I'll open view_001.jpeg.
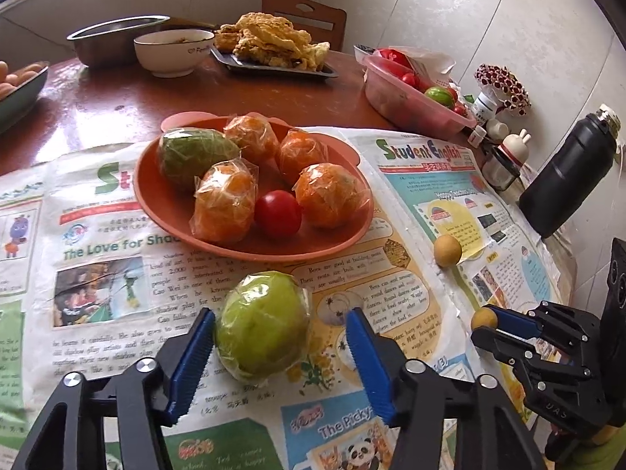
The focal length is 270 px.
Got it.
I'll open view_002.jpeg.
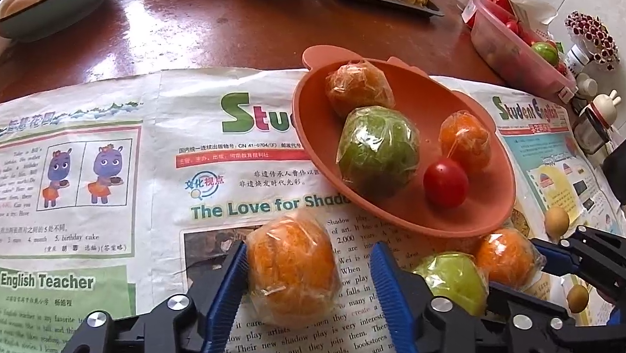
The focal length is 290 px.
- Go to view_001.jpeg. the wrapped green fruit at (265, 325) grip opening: 0.04 m
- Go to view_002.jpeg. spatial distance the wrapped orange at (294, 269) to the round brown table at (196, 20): 0.24 m
